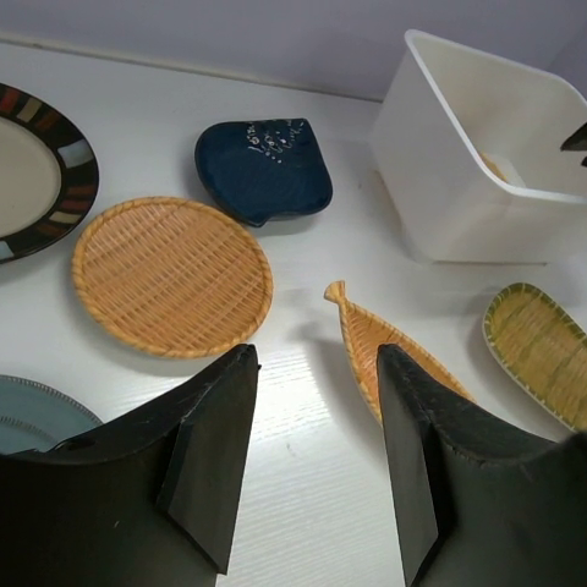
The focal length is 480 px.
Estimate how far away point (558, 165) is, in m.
0.749
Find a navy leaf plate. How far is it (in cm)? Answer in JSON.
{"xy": [261, 168], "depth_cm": 55.9}
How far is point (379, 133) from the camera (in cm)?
63.6
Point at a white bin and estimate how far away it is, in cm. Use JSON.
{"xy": [461, 103], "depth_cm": 68.9}
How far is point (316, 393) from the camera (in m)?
0.451
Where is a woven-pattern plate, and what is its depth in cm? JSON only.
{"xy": [168, 272], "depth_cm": 44.3}
